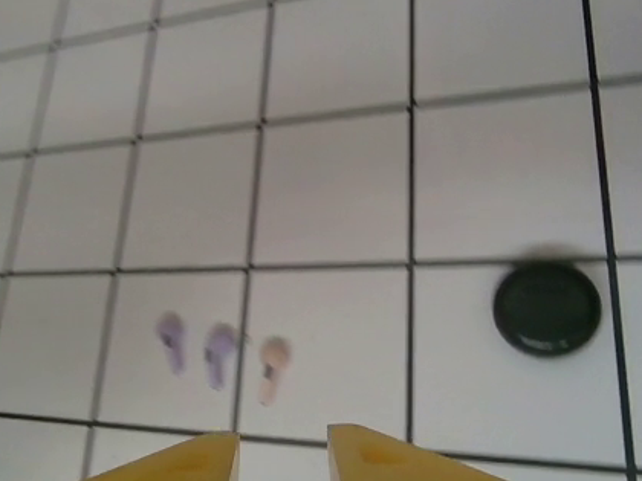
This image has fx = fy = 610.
Q: From where this photo was taken, how far away is the spot at pixel (599, 125)? No need to be exact.
A: 34cm
Q: The spot at pixel (473, 180) from the spot at pixel (599, 125), distance? No need to be exact.
A: 7cm
Q: How much distance separates the camera from the spot at pixel (268, 326)? No need to be exact.
A: 36cm
